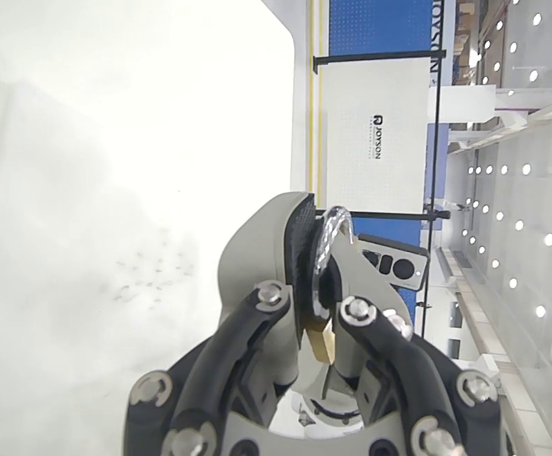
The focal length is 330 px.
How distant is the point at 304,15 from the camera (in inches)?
105.40

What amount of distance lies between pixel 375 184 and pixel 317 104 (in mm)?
949

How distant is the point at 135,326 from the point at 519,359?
8.225 meters

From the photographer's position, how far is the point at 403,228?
298.7 centimetres

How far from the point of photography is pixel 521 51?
20.509 ft

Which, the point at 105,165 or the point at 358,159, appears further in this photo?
the point at 358,159

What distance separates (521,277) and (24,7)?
27.487 feet

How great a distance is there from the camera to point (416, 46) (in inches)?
105.41

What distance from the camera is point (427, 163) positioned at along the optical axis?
2.944 m

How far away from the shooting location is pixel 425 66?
268.5 cm

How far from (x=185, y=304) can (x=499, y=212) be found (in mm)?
8803

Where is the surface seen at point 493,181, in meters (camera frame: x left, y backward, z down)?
(-5.302, -7.378, -1.140)

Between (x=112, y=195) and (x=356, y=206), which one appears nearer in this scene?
(x=112, y=195)

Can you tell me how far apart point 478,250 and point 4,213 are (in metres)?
9.315

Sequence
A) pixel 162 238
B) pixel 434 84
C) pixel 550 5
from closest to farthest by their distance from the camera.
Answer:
pixel 162 238
pixel 434 84
pixel 550 5

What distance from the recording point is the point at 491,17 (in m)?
6.868

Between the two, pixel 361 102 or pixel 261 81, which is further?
pixel 361 102

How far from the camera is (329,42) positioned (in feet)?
9.681

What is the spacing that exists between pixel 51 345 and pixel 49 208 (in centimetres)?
9.5

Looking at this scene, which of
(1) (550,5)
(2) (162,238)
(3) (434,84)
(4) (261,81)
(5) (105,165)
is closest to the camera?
(5) (105,165)

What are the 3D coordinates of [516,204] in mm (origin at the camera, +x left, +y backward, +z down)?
(-5478, -6806, -540)

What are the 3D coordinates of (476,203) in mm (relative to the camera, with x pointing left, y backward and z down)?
(-5008, -7653, -611)

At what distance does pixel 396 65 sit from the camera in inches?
109.26
